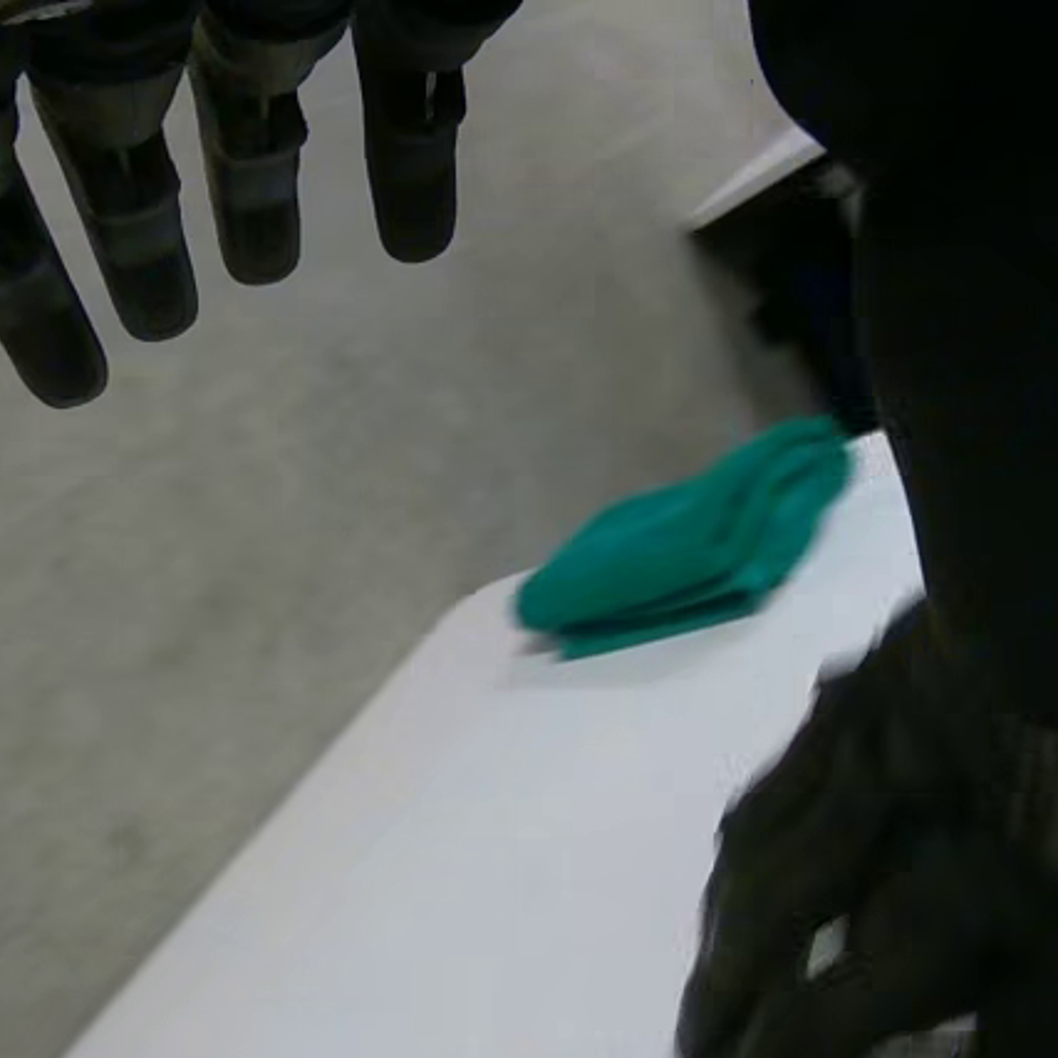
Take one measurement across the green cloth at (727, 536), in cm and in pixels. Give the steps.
True size ≈ 23.6 cm
Opposite edges: (535, 630), (845, 480)
Size in the image = √((845 - 535)² + (630 - 480)²) = 344 px
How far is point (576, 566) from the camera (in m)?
0.694
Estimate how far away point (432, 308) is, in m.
1.133
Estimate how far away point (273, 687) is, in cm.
84.5
